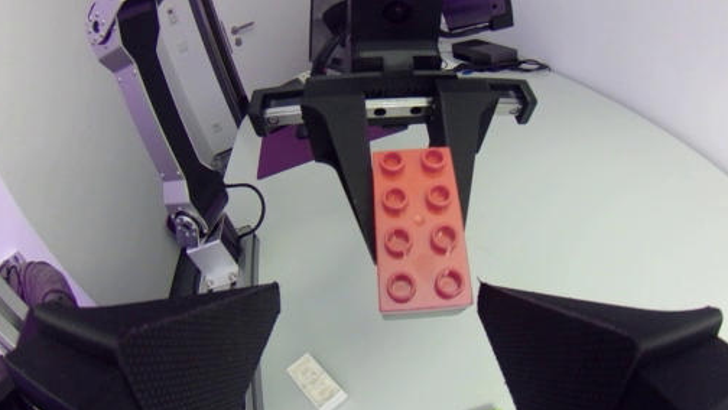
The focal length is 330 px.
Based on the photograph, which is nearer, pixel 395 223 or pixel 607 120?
pixel 395 223

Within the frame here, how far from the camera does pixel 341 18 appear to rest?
0.765 ft

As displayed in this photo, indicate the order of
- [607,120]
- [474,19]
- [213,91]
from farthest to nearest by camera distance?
[213,91] > [607,120] > [474,19]

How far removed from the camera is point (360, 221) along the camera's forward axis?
134mm

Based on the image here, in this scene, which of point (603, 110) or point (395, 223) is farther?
point (603, 110)

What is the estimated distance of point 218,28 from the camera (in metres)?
2.070

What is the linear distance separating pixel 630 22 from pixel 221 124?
2.916 metres

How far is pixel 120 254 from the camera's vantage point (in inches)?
52.82

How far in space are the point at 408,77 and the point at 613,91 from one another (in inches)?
30.97

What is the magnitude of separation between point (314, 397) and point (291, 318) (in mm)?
129

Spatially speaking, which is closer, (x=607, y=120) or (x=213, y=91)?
(x=607, y=120)

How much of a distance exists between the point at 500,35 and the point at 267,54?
74.66 inches

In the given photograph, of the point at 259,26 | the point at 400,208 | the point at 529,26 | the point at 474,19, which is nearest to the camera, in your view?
the point at 400,208

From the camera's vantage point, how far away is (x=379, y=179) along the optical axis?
124 millimetres

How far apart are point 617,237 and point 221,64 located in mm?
2718

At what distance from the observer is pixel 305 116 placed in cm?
15.6

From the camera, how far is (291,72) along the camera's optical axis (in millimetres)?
2463

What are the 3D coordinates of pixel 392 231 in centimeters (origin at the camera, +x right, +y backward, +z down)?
(1.0, -11.2, 0.9)

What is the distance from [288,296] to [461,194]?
0.351 m

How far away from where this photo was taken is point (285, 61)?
2393mm

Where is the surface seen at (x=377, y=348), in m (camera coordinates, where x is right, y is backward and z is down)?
(0.014, -0.337, 0.158)

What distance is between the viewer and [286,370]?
0.338 metres

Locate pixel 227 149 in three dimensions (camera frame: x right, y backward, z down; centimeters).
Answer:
(-126.2, -282.8, -51.0)
